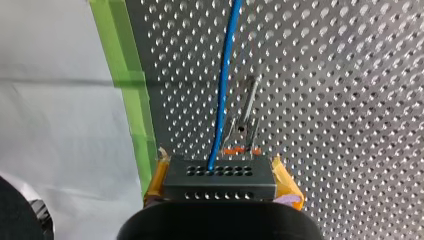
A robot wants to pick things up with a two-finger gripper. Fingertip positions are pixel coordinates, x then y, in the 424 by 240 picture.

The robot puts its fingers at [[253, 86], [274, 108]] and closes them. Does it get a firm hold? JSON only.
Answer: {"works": false, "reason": "misses"}

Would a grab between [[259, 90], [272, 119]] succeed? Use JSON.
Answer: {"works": false, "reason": "misses"}

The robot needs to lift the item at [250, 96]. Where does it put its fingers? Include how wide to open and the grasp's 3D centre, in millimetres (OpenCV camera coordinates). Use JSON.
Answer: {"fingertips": [[233, 104], [258, 118]], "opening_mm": 31, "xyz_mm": [35, -18, 326]}

